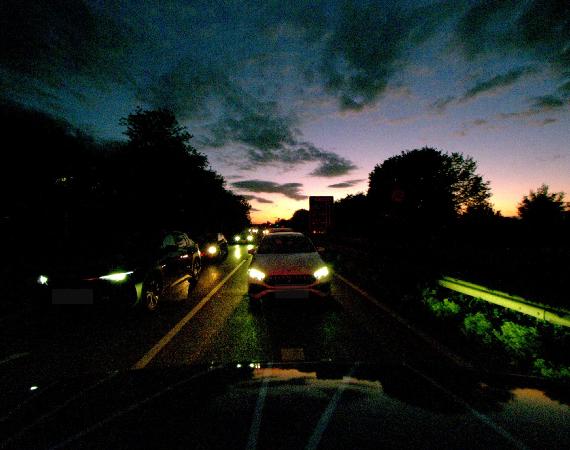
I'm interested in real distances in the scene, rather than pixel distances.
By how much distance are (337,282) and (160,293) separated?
16.5 ft

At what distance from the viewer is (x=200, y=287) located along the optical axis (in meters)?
7.48

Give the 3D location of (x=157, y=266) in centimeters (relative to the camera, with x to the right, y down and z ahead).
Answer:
(-267, 86, 518)

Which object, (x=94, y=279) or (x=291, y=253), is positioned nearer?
(x=94, y=279)

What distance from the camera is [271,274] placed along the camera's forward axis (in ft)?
16.9

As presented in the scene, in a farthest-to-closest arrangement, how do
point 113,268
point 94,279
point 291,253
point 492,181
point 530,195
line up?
1. point 530,195
2. point 492,181
3. point 291,253
4. point 113,268
5. point 94,279

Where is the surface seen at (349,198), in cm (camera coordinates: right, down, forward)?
(1444, -594, 6005)

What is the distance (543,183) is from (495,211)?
38991 millimetres

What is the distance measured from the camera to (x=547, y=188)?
2963 cm

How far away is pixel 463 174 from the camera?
92.7 feet

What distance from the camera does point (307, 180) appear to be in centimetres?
2620

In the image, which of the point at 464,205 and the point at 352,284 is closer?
the point at 352,284

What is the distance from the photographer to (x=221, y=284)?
7.96 metres

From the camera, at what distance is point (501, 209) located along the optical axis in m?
65.2

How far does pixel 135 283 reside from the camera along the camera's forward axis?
4.44 meters

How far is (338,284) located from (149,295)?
5109 mm

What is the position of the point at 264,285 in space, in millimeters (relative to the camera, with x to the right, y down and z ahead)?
(-425, 1164, 4898)

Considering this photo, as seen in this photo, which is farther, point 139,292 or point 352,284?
point 352,284

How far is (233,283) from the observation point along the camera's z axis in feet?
26.4

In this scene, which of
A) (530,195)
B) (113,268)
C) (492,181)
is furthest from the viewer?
(530,195)

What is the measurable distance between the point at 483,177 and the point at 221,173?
161ft

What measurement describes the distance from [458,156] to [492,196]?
5.68 meters

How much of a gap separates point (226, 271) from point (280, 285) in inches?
234
